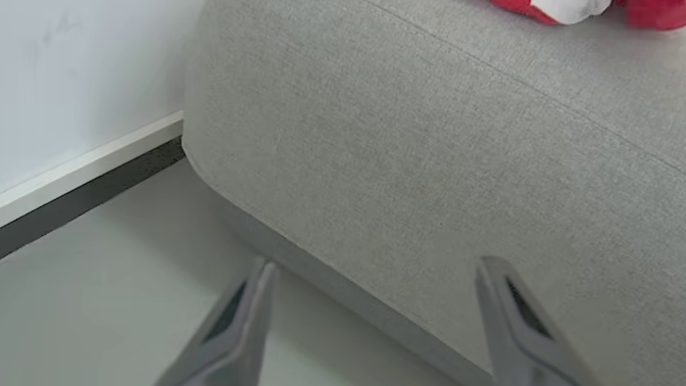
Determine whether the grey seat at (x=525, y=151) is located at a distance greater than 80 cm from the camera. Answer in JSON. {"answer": false}
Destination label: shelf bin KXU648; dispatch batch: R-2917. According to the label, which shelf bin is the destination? The destination is shelf bin KXU648.
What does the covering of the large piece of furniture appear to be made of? It appears to be made of woven fabric.
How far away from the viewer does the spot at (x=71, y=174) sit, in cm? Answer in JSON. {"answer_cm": 51.1}
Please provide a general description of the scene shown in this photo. A large piece of grey upholstered furniture stands on a smooth grey floor beside a pale wall with a dark strip along its base. Red and white items rest on top of the furniture, partly cut off by the upper edge of the photo. The two fingers of a gripper are visible at the bottom.
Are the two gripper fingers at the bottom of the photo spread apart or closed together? Spread apart.
